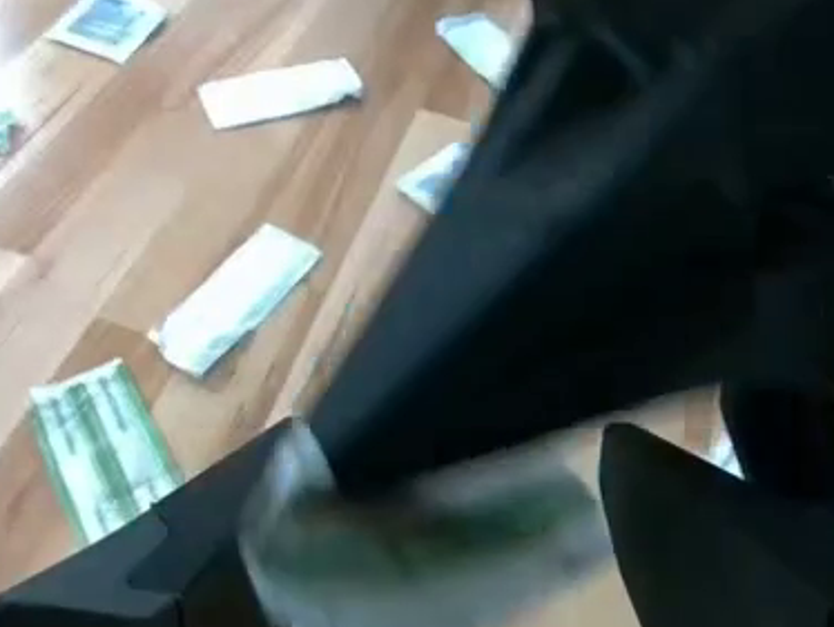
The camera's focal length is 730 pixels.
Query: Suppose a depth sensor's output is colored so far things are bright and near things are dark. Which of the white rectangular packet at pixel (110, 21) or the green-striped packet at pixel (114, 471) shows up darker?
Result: The green-striped packet
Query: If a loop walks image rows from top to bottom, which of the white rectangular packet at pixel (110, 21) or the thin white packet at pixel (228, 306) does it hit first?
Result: The white rectangular packet
